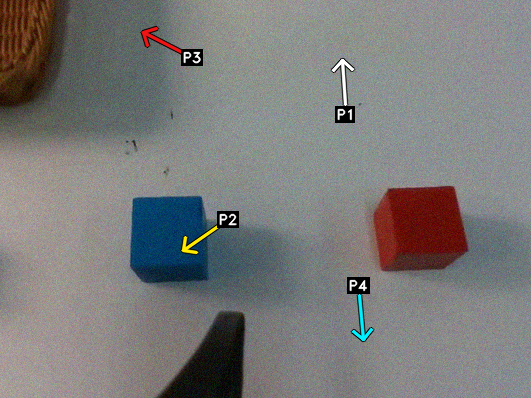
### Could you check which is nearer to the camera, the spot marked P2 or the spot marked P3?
the spot marked P2

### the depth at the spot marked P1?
46.5 centimeters

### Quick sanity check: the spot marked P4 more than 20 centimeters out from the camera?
yes

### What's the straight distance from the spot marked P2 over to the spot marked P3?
24.2 centimeters

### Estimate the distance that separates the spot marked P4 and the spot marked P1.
25.1 centimeters

